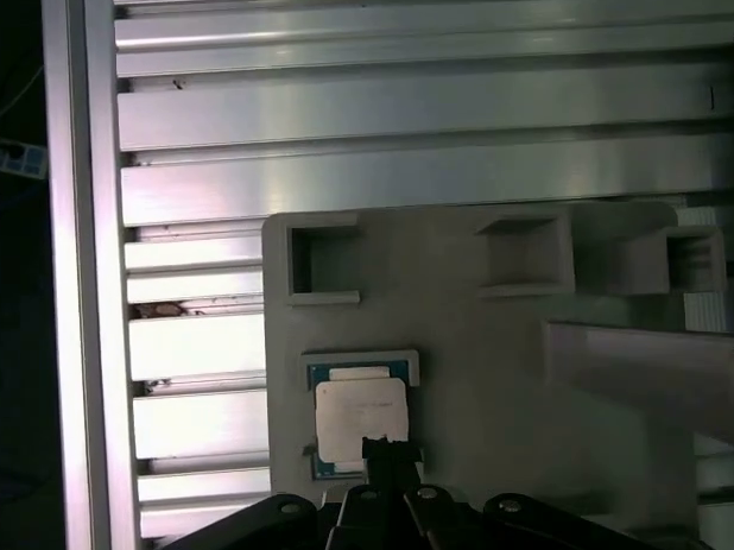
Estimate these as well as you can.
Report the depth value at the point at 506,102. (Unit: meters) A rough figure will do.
0.25 m.
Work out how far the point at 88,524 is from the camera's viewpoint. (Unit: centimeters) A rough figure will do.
23 cm.
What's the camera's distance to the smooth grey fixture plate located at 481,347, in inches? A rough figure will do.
9 in.
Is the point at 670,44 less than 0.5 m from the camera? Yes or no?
Yes.
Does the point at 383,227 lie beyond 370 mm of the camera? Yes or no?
No.
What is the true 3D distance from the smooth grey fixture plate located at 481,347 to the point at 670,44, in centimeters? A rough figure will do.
20 cm.
